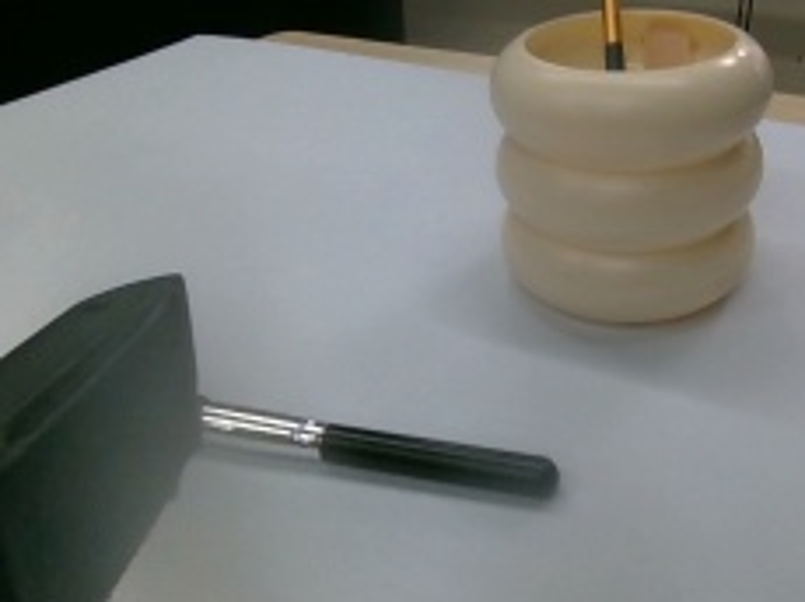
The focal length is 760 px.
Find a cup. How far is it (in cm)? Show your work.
Location: (631, 162)
Edges: (498, 166), (761, 166)
Span in the image = 761 - 498 = 263 px
Actual span ≈ 9.5 cm
Distance from the camera = focal length · actual span / span in the image = 760 · 9.5 / 263 = 27.5 cm
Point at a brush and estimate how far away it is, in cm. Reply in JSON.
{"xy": [379, 449], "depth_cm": 23.3}
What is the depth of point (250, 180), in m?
0.431
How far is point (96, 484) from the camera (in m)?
0.068
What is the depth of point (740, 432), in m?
0.242
